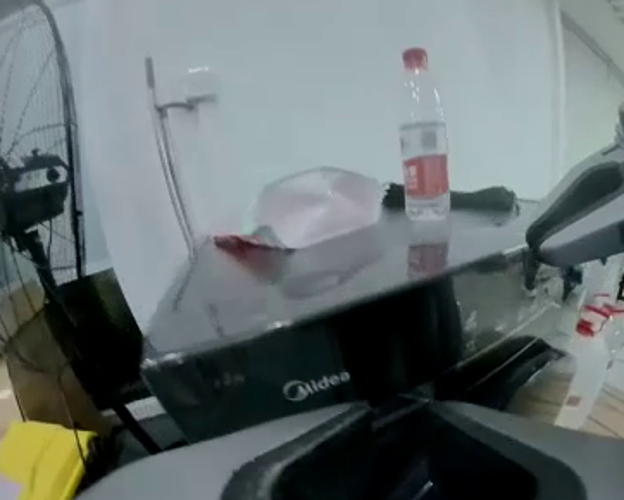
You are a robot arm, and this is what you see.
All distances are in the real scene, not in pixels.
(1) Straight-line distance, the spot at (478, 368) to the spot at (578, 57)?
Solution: 114.9 in
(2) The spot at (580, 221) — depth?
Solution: 4.3 in
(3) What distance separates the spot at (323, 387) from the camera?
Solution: 7.0 in
